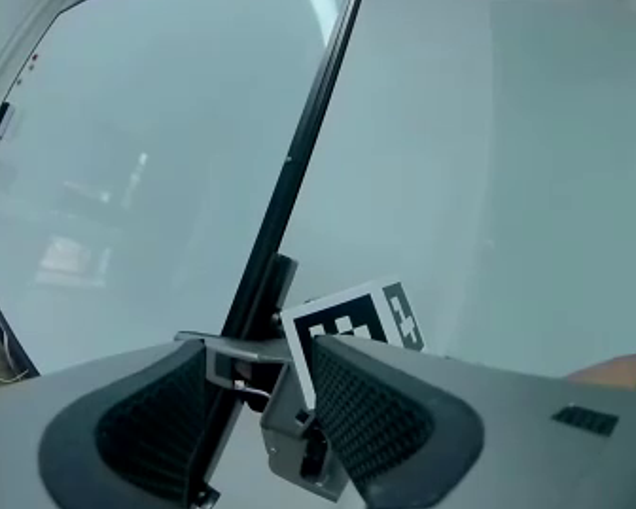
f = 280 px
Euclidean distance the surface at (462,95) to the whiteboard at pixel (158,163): 878 mm
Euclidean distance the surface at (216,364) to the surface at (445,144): 811 mm
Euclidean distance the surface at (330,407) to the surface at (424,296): 675 mm
